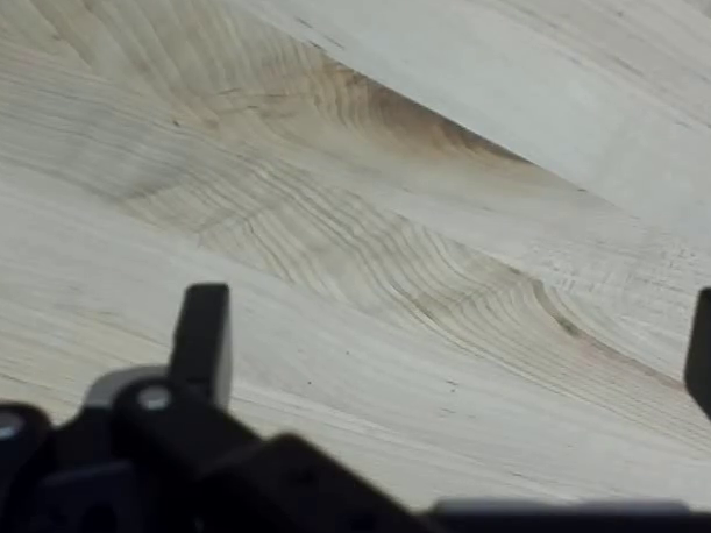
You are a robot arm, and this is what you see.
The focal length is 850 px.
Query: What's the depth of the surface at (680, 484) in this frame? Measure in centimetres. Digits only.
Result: 43.0
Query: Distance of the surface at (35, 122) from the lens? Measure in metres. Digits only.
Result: 0.291
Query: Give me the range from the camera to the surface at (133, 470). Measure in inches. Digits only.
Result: 4.3
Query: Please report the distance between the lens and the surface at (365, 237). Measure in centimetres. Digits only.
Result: 34.1
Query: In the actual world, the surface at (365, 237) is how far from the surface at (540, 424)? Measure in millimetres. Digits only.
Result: 126
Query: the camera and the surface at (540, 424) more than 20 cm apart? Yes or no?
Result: yes
